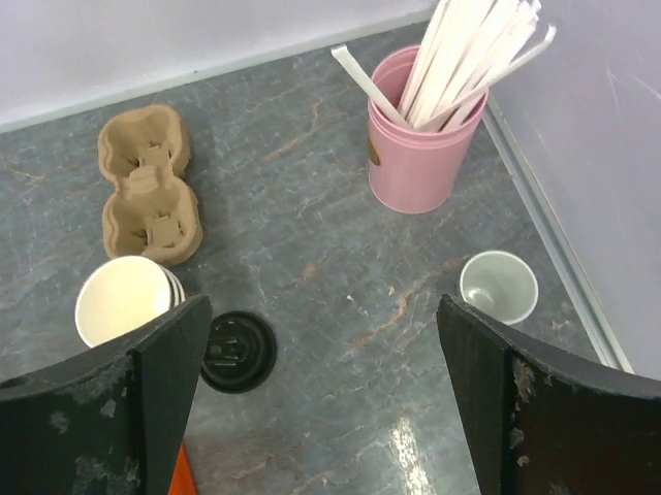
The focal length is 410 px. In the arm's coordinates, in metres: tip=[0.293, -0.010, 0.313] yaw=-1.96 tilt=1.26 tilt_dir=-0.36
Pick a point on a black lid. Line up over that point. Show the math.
Black lid: pixel (242, 350)
Spot straight below the gripper: (355, 378)
Error right in the picture ≈ -0.119 m
Error up in the picture ≈ 0.029 m
Picture right, in the arm's axes = (cos(yaw), sin(yaw)) = (cos(-1.96), sin(-1.96)) = (-0.379, -0.925)
Picture up, in the arm's axes = (-sin(yaw), cos(yaw)) = (0.925, -0.379)
Move = error right × picture right + error up × picture up = -0.119 × (-0.379, -0.925) + 0.029 × (0.925, -0.379) = (0.072, 0.099) m
Goal = tip + move = (0.293, -0.010) + (0.072, 0.099) = (0.365, 0.089) m
Distance to move = √(0.072² + 0.099²) = 0.122 m
Lined up to begin with (within 0.02 m)? 0.122 ≥ 0.02, so no
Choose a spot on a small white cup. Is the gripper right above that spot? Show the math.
Small white cup: pixel (497, 283)
Spot straight below the gripper: (355, 378)
Error right in the picture ≈ 0.145 m
Error up in the picture ≈ 0.083 m
Picture right, in the arm's axes = (cos(yaw), sin(yaw)) = (cos(-1.96), sin(-1.96)) = (-0.379, -0.925)
Picture up, in the arm's axes = (-sin(yaw), cos(yaw)) = (0.925, -0.379)
Move = error right × picture right + error up × picture up = 0.145 × (-0.379, -0.925) + 0.083 × (0.925, -0.379) = (0.022, -0.166) m
Goal = tip + move = (0.293, -0.010) + (0.022, -0.166) = (0.315, -0.176) m
Distance to move = √(0.022² + (-0.166)²) = 0.167 m
Lined up (within 0.02 m)? 0.167 ≥ 0.02, so no
